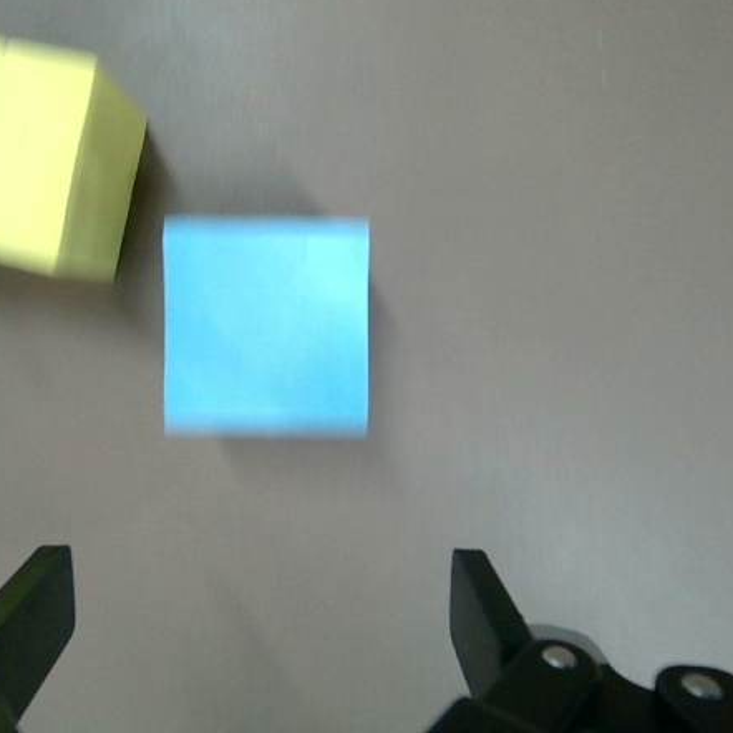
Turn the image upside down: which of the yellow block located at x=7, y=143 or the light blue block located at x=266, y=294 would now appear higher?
the light blue block
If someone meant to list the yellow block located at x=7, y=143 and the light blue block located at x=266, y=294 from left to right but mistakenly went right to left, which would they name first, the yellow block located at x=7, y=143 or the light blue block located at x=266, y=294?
the light blue block
